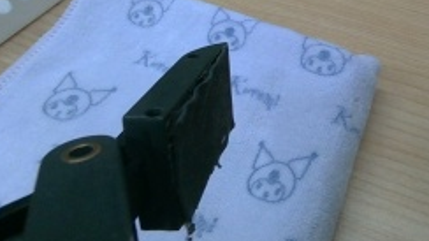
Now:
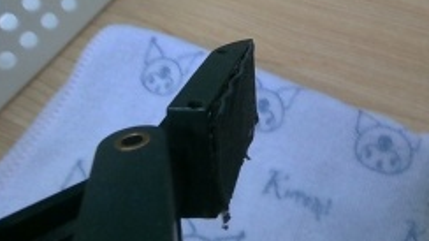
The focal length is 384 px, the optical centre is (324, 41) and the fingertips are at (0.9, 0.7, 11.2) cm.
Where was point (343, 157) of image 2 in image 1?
[291, 65]
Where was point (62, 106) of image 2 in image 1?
[57, 32]
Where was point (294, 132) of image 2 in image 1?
[253, 50]
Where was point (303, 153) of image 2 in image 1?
[259, 63]
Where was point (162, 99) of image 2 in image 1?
[144, 30]
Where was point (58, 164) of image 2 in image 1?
[51, 74]
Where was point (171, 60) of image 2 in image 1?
[155, 1]
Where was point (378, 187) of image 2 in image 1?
[317, 83]
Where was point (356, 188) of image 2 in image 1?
[299, 85]
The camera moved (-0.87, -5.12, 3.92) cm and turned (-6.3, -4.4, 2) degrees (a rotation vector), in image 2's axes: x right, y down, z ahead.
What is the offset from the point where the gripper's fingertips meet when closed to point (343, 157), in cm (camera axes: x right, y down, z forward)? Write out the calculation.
Same point in image 1: (291, 65)
Lens distortion: small
With the camera's turn undone = (291, 65) rotated by (6.3, 4.4, -2) degrees = (321, 23)
Parallax in y = 23 - 157 = -134 px
Pixels from centre = 23 - 41 = -18 px
Depth = (focal length · move down - pixels from centre · move ahead) / parallax = (384 · (-5.12) - (-18) · 3.92) / (-134) = (-1966.08 - (-70.56)) / (-134) = -1895.52 / (-134) = 14.1 cm
Right of the camera = (x - centre x) · depth / focal length = (343 - 324) · 14.1 / 384 = 0.7 cm
Down from the camera = (y - centre y) · depth / focal length = (157 - 41) · 14.1 / 384 = 4.3 cm
Offset = (right, down, depth) - fingertips = (0.7, 4.3, 14.1) - (0.9, 0.7, 11.2) = (-0.2, 3.6, 2.9) cm
Between the fingers? no
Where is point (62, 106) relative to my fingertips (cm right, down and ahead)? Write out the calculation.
Same point in image 1: (57, 32)
Lens distortion: small
With the camera's turn undone = (57, 32) rotated by (6.3, 4.4, -2) degrees = (96, -1)
Parallax in y = -1 - 106 = -107 px
Pixels from centre = -1 - 41 = -42 px
Depth = (focal length · move down - pixels from centre · move ahead) / parallax = (384 · (-5.12) - (-42) · 3.92) / (-107) = (-1966.08 - (-164.64)) / (-107) = -1801.44 / (-107) = 16.8 cm
Right of the camera = (x - centre x) · depth / focal length = (62 - 324) · 16.8 / 384 = -11.5 cm
Down from the camera = (y - centre y) · depth / focal length = (106 - 41) · 16.8 / 384 = 2.8 cm
Offset = (right, down, depth) - fingertips = (-11.5, 2.8, 16.8) - (0.9, 0.7, 11.2) = (-12.4, 2.1, 5.6) cm
Between the fingers? no
